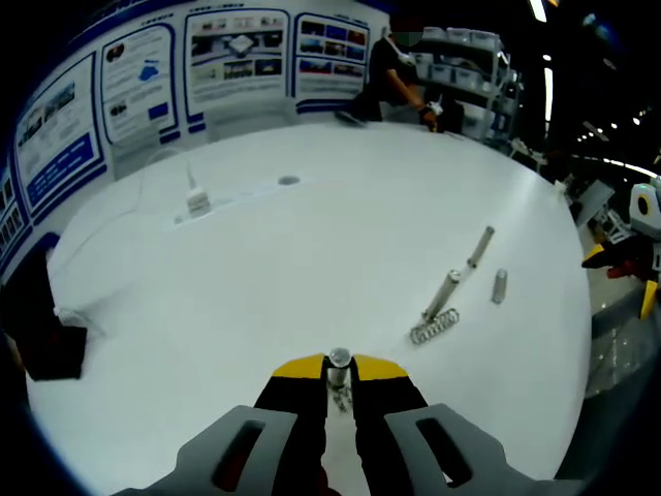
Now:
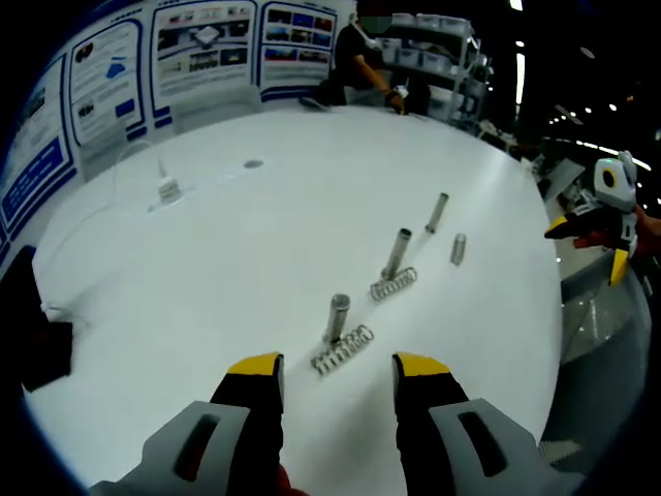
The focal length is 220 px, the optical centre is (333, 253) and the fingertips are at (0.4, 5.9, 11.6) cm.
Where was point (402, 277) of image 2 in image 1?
[443, 319]
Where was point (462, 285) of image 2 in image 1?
[500, 325]
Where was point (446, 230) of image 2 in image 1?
[487, 265]
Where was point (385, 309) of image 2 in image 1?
[423, 352]
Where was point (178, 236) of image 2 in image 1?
[205, 253]
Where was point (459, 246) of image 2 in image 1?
[500, 283]
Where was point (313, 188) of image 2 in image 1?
[351, 211]
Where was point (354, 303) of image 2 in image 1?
[393, 346]
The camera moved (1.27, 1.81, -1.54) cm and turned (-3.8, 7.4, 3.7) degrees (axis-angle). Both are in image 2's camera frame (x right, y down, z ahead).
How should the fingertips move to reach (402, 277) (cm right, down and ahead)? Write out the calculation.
Same point in image 1: (443, 319)
Lens distortion: too large to triangulate
Depth by eye ≈ 21.2 cm
Right of the camera ≈ 6.8 cm
Down from the camera ≈ 2.4 cm
Offset = (right, down, depth) - fingertips = (6.8, 2.4, 21.2) - (0.4, 5.9, 11.6) = (6.4, -3.5, 9.6) cm
Between the fingers? no
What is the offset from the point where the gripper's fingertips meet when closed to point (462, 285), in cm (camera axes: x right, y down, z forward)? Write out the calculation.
Same point in image 1: (500, 325)
Lens distortion: too large to triangulate
Depth by eye ≈ 21.8 cm
Right of the camera ≈ 14.6 cm
Down from the camera ≈ 3.7 cm
Offset = (right, down, depth) - fingertips = (14.6, 3.7, 21.8) - (0.4, 5.9, 11.6) = (14.2, -2.2, 10.2) cm
Between the fingers? no
